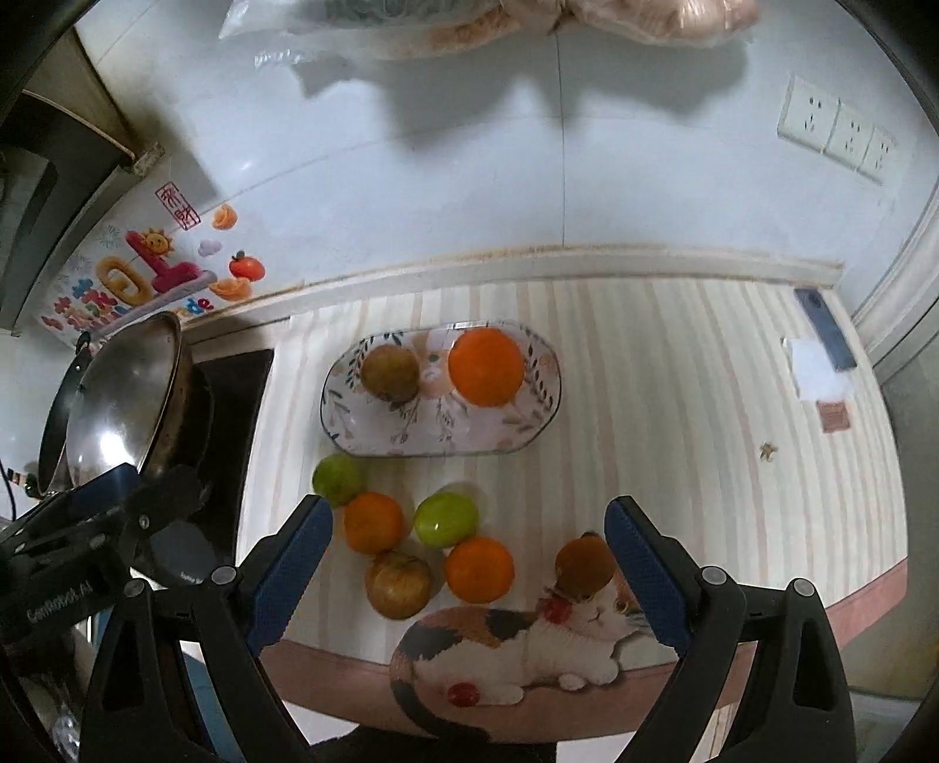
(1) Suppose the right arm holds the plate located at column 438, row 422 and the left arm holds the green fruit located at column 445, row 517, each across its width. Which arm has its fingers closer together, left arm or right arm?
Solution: left arm
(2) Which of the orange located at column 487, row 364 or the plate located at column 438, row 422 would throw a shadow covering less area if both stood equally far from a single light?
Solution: the orange
